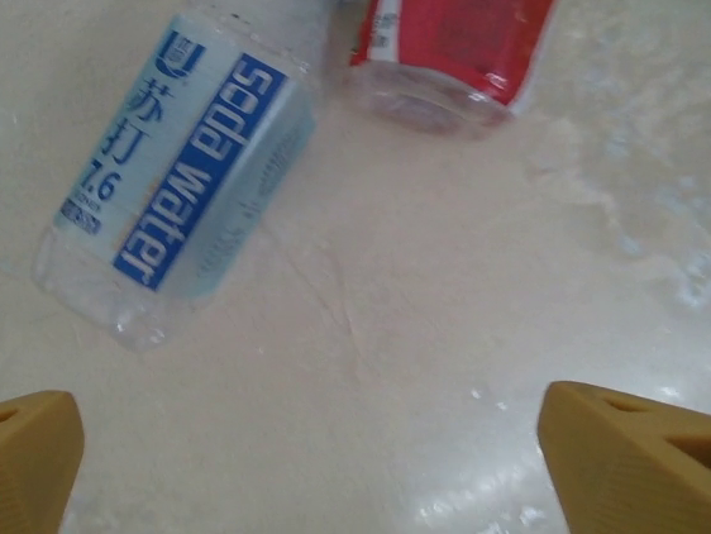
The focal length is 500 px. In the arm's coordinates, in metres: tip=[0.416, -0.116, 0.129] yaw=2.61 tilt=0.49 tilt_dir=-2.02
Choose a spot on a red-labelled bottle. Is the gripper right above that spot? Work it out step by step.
Red-labelled bottle: at (469, 14)
Going straight down, the gripper lands at: (315, 318)
Gap right in the image ≈ 0.046 m
Gap up in the image ≈ 0.098 m
Image right, in the arm's axes = (cos(yaw), sin(yaw)) = (cos(2.61), sin(2.61)) = (-0.862, 0.507)
Image up, in the arm's axes = (-sin(yaw), cos(yaw)) = (-0.507, -0.862)
Move = gap right × image right + gap up × image up = 0.046 × (-0.862, 0.507) + 0.098 × (-0.507, -0.862) = (-0.089, -0.061) m
Target = tip + move = (0.416, -0.116) + (-0.089, -0.061) = (0.327, -0.177) m
Distance to move = √((-0.089)² + (-0.061)²) = 0.108 m
Lined up (within 0.02 m)? 0.108 ≥ 0.02, so no
